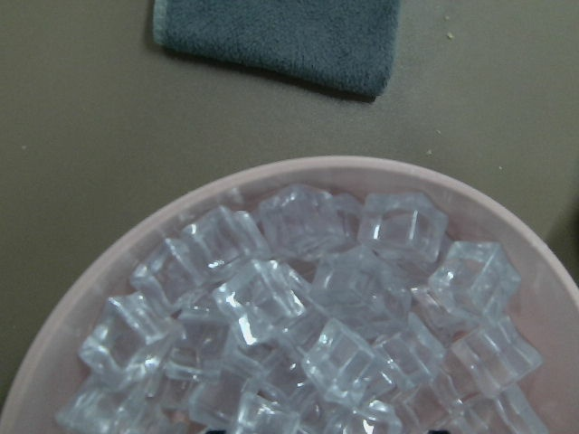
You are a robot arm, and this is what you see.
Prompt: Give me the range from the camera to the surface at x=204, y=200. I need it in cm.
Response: It's roughly 12.2 cm from the lens.

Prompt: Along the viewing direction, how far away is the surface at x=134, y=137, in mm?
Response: About 209 mm.

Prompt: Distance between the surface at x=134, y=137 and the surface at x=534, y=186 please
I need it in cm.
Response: Just about 23.1 cm.

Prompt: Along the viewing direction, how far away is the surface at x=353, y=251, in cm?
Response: About 16.1 cm.

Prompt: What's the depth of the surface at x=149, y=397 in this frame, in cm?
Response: Roughly 16.2 cm.

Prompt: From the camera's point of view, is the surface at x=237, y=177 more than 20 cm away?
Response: No.

